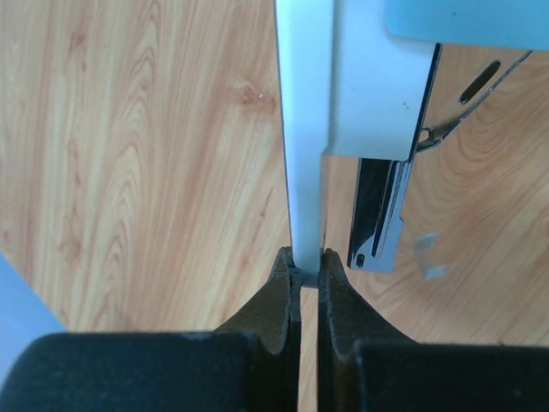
(1) From where the camera stands, is the spot at (422, 73) or the spot at (61, 131) closer?
Solution: the spot at (422, 73)
(2) Would the spot at (81, 138) be more than 60 cm from the camera in this shot?
Solution: no
(3) Tell me whether the spot at (277, 280) is closer to the camera than the spot at (134, 201).
Solution: yes
